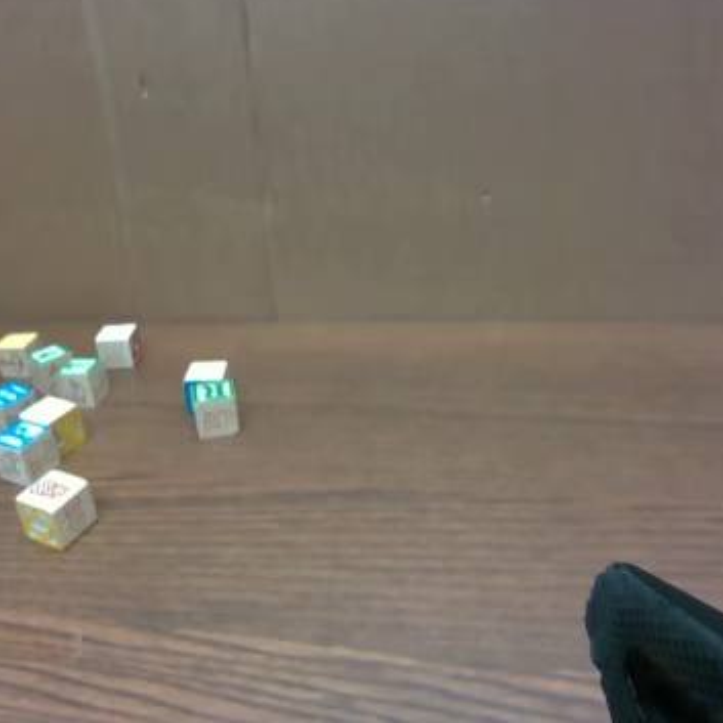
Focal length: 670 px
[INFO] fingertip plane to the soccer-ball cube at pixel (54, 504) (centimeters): 23.3
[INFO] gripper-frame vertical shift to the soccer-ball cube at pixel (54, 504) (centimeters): 16.4 down
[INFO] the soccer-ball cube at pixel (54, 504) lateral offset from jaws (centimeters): 12.5 to the left
